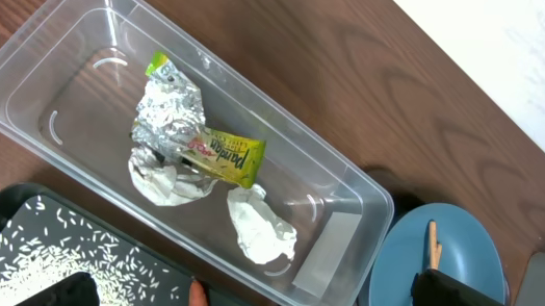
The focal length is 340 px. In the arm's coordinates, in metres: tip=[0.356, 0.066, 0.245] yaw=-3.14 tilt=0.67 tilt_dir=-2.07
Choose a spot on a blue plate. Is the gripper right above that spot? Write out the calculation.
Blue plate: at (469, 260)
Where the gripper would land: (159, 232)
Gap right in the picture ≈ 0.381 m
Gap up in the picture ≈ -0.040 m
Picture right, in the arm's axes = (cos(yaw), sin(yaw)) = (cos(-3.14), sin(-3.14)) = (-1.000, -0.002)
Picture up, in the arm's axes = (-sin(yaw), cos(yaw)) = (0.002, -1.000)
Move = gap right · picture right + gap up · picture up = 0.381 · (-1.000, -0.002) + (-0.040) · (0.002, -1.000) = (-0.381, 0.039) m
Target = tip + move = (0.356, 0.066) + (-0.381, 0.039) = (-0.025, 0.105) m
Length of the move = √((-0.381)² + 0.039²) = 0.383 m
Lined up (within 0.02 m)? 0.383 ≥ 0.02, so no
